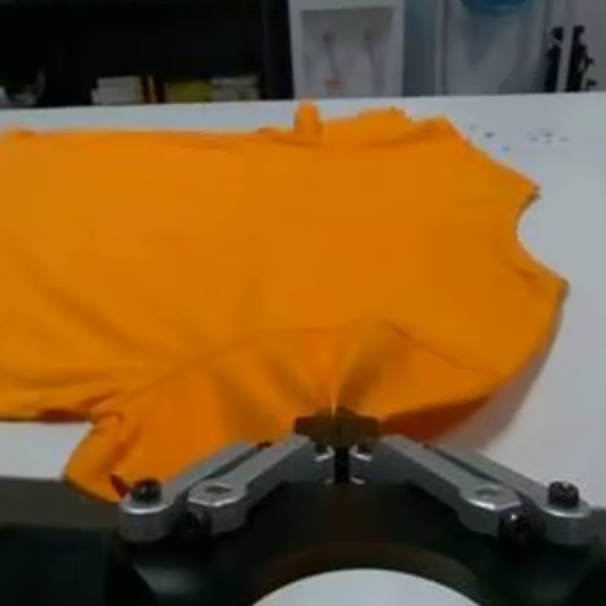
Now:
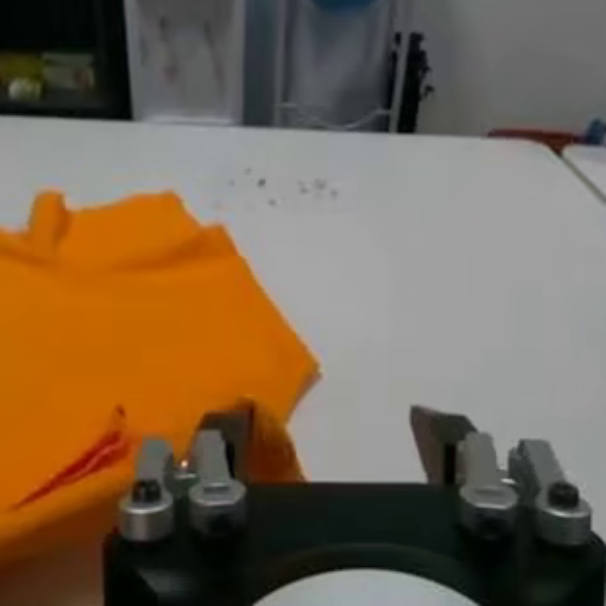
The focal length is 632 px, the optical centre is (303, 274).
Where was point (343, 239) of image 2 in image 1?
[588, 172]
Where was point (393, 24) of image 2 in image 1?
[550, 18]
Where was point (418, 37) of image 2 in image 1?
[579, 30]
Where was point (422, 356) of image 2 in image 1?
out of view
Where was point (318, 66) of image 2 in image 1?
[472, 69]
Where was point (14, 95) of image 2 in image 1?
hidden
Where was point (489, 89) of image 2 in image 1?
out of view
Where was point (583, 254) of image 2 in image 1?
out of view
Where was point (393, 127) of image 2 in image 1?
hidden
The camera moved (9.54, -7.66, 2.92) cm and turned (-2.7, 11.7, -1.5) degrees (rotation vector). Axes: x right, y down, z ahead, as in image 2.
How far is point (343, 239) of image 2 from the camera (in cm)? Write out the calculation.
Same point in image 1: (588, 172)
Lens distortion: small
Without the rotation = (588, 172) rotated by (2.7, -11.7, 1.5) degrees = (448, 154)
Shift in x = 448 − 343 = 105 px
Pixels from centre = 448 − 303 = 145 px
Depth = (focal length × move right − pixels from centre × move ahead) ÷ shift = (632 × 9.54 − 145 × 2.92) ÷ 105 = (6029.28 − 423.4) ÷ 105 = 5605.88 ÷ 105 = 53.4 cm
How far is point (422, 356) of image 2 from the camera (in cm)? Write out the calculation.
Same point in image 1: out of view, so can't triangulate
Depth ≈ 40.0 cm
